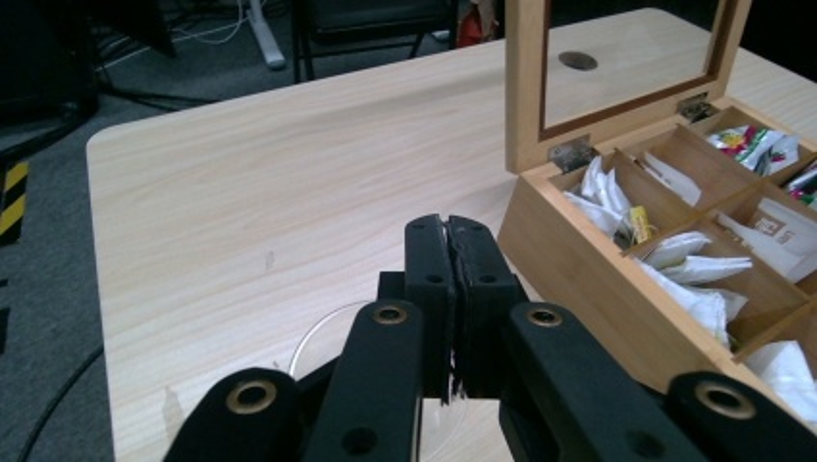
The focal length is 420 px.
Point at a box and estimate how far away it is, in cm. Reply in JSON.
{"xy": [636, 62], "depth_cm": 30.8}
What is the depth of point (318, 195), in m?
0.356
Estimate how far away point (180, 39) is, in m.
1.828
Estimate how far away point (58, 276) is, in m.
1.016
